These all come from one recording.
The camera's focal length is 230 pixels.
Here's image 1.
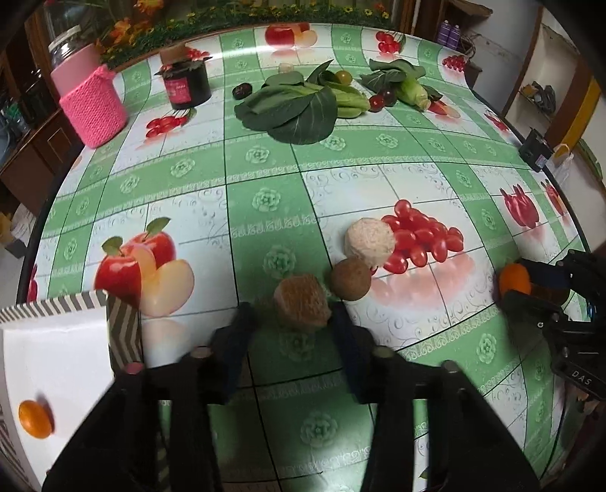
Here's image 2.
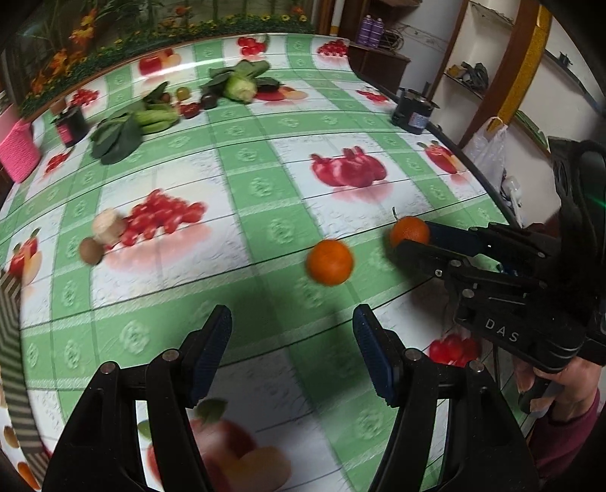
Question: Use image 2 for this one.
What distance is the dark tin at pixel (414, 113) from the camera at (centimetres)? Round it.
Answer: 27 cm

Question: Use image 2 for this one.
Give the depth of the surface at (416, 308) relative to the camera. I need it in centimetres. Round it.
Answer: 16 cm

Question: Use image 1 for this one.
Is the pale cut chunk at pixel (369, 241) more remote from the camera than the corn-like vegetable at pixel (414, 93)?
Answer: No

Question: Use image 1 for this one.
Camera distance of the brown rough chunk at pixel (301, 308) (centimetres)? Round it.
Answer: 11 cm

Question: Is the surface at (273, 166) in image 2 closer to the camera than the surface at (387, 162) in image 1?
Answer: No

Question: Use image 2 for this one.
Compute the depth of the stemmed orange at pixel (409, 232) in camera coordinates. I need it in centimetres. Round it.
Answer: 15 cm

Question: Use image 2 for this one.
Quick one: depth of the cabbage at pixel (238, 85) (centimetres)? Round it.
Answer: 26 cm

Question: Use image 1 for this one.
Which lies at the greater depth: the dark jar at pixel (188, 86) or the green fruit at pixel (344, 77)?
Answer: The green fruit

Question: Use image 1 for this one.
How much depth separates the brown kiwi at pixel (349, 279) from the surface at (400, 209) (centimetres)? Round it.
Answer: 4 cm

